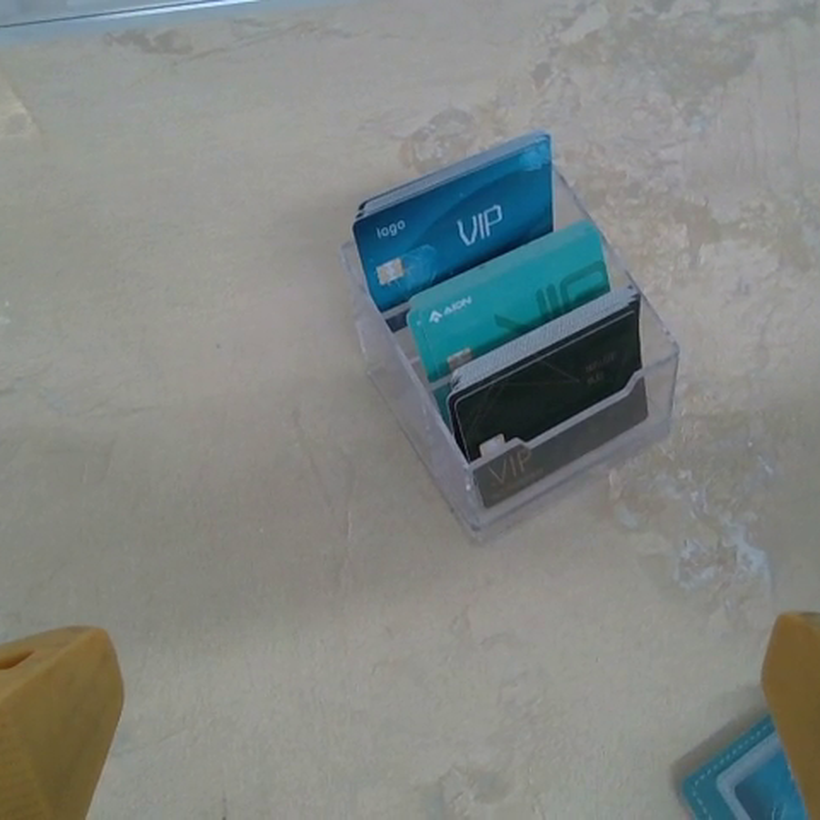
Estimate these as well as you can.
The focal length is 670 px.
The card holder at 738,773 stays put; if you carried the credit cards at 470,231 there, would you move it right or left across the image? Right.
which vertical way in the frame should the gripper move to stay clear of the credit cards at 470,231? Down.
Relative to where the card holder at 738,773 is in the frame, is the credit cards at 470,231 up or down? Up.
